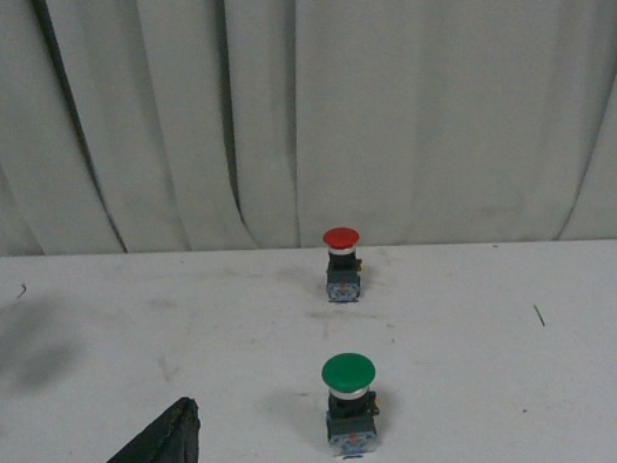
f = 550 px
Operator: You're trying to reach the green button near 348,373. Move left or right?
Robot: Left.
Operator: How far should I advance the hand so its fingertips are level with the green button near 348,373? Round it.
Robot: 23 centimeters.
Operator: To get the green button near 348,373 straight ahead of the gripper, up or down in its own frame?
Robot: Down.
